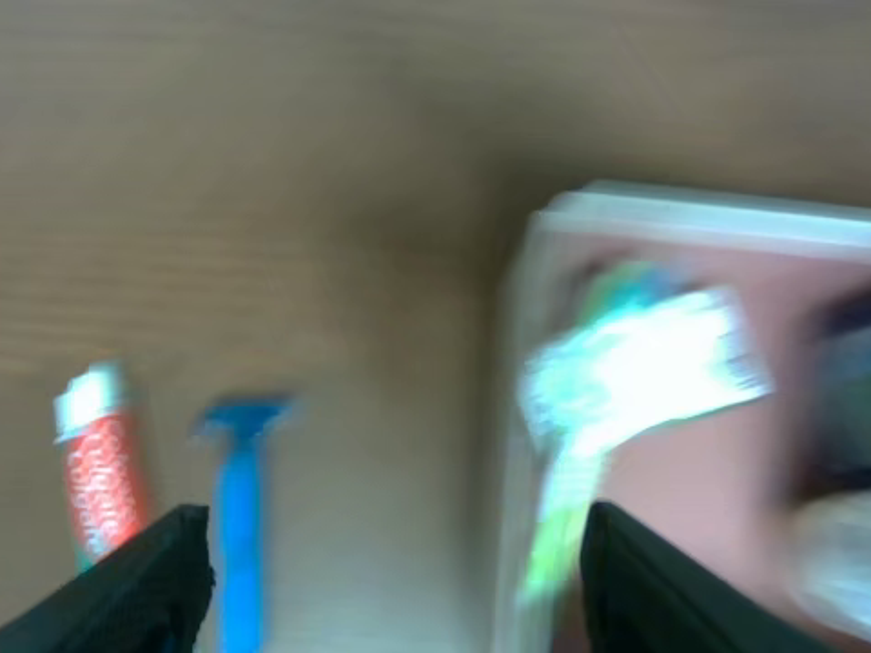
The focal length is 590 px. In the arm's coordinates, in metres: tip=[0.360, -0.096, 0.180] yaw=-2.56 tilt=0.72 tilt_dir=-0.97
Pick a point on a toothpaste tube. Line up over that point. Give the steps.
Toothpaste tube: at (95, 441)
Going straight down, the gripper lands at: (389, 505)
Gap right in the image ≈ -0.135 m
Gap up in the image ≈ 0.028 m
Image right, in the arm's axes = (cos(yaw), sin(yaw)) = (cos(-2.56), sin(-2.56)) = (-0.836, -0.549)
Image up, in the arm's axes = (-sin(yaw), cos(yaw)) = (0.549, -0.836)
Move = gap right × image right + gap up × image up = -0.135 × (-0.836, -0.549) + 0.028 × (0.549, -0.836) = (0.128, 0.051) m
Goal = tip + move = (0.360, -0.096) + (0.128, 0.051) = (0.488, -0.045) m
Length of the move = √(0.128² + 0.051²) = 0.138 m
Already lined up (within 0.02 m)? 0.138 ≥ 0.02, so no
